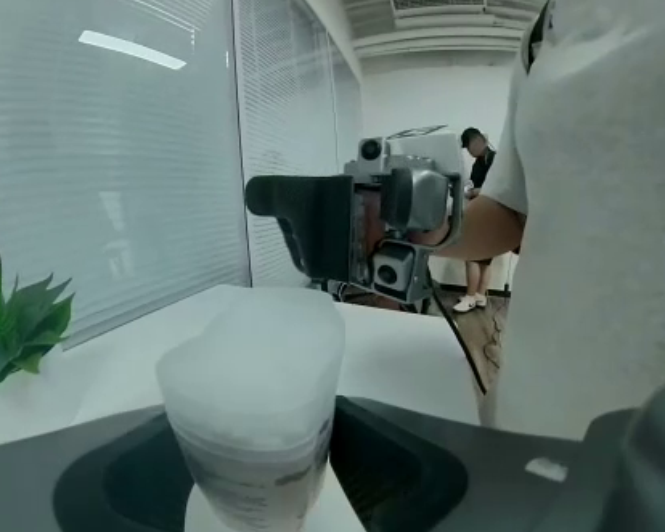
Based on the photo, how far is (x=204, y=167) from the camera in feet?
1.871

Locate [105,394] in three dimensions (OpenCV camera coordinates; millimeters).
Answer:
(-271, 161, 189)

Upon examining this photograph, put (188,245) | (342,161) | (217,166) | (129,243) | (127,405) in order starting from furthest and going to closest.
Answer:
(342,161), (217,166), (188,245), (129,243), (127,405)

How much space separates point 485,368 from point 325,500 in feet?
5.953

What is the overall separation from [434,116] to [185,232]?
2.873m

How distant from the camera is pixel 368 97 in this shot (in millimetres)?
2525

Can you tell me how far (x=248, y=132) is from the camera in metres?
0.726

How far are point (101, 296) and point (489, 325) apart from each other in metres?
2.706

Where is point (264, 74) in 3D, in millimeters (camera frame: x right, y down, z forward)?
(-221, -750, 790)

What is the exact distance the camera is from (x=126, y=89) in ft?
1.071

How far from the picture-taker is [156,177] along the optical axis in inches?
17.08

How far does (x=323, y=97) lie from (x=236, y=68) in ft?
2.966

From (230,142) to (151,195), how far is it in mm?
329

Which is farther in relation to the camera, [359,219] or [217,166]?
[217,166]

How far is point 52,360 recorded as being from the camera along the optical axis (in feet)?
0.400

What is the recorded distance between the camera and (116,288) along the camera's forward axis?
14.16 inches

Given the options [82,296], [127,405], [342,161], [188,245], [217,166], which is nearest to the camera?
[127,405]

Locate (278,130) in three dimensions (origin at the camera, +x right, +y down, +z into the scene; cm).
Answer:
(-19.7, -55.8, 91.7)

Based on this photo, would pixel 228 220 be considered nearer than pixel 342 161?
Yes

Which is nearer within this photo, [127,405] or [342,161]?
[127,405]

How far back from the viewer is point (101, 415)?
0.161 metres

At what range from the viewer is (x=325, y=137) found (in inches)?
56.31

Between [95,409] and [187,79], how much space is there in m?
0.737
